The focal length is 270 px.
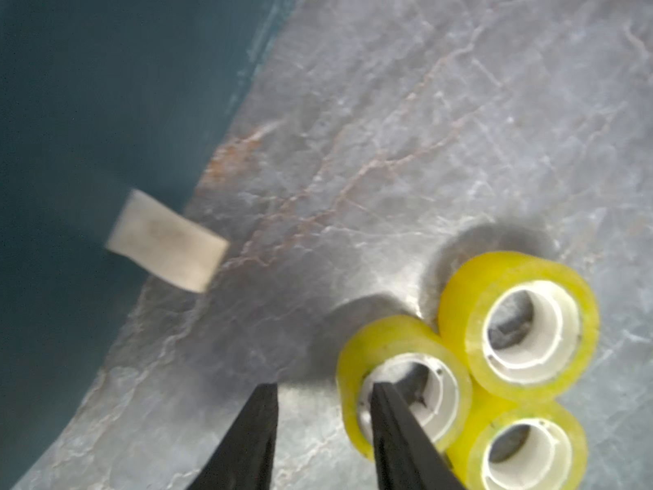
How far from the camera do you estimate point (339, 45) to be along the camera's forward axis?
0.090 meters

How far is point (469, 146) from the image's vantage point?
9.9cm

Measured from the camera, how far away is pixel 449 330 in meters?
0.101

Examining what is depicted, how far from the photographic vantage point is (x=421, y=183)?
100 mm

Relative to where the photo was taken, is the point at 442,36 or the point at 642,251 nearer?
the point at 442,36

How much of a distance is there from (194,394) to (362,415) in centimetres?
6.4

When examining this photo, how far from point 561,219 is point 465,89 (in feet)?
0.196

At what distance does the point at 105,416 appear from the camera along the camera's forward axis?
0.103 meters

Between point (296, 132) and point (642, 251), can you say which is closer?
point (296, 132)

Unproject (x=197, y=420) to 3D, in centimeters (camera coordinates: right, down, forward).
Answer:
(-5.1, 6.4, 10.7)

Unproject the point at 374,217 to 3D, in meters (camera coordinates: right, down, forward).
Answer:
(0.017, -0.009, 0.100)

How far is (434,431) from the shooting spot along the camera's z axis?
0.100 m

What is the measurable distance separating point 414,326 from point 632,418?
0.383ft

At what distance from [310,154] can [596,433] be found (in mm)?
169

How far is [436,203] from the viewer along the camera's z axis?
0.102 meters

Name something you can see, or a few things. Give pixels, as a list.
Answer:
- drawer (72, 123)

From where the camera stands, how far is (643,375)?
123 mm
